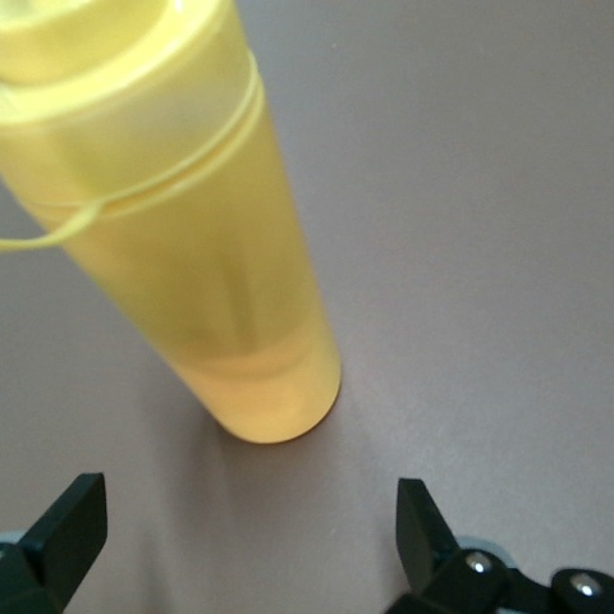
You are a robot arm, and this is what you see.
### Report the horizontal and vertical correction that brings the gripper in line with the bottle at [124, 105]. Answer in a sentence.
Pointing the fingers straight at the bottle at [124, 105] calls for a shift of 1.7 centimeters to the left and 10.2 centimeters up.

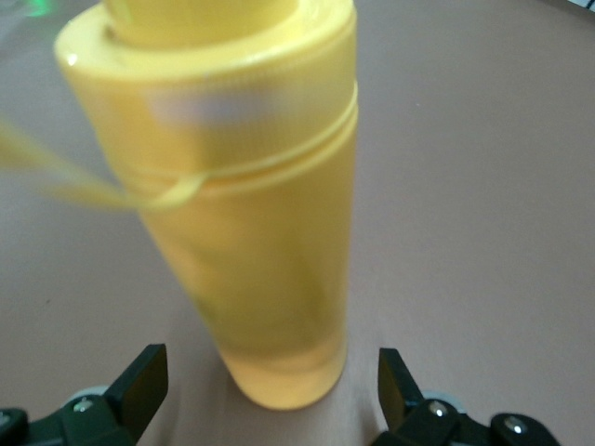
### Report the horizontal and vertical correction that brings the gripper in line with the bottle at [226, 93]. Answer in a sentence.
Pointing the fingers straight at the bottle at [226, 93] calls for a shift of 0.4 centimeters to the left and 9.5 centimeters up.

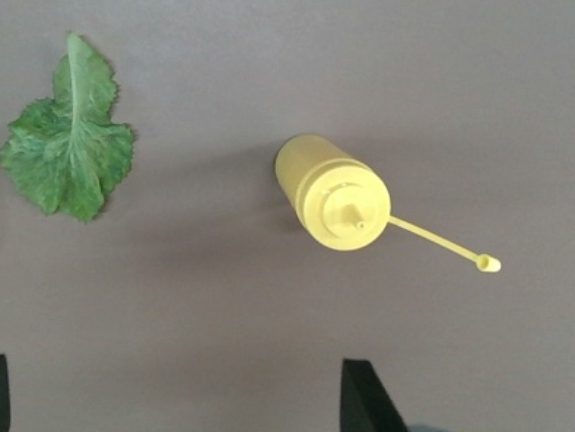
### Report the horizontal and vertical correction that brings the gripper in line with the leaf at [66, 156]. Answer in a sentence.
Pointing the fingers straight at the leaf at [66, 156] calls for a shift of 12.8 centimeters to the left and 2.7 centimeters up.

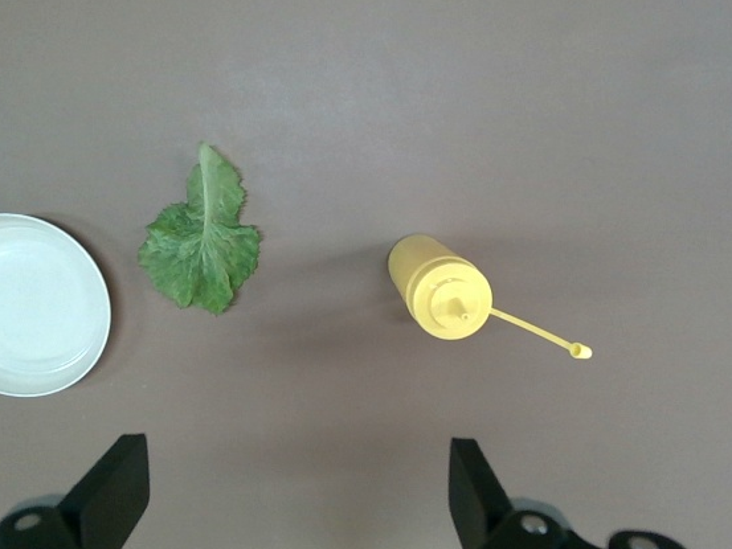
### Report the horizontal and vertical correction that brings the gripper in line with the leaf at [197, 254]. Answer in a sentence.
Pointing the fingers straight at the leaf at [197, 254] calls for a shift of 13.1 centimeters to the left and 2.7 centimeters up.

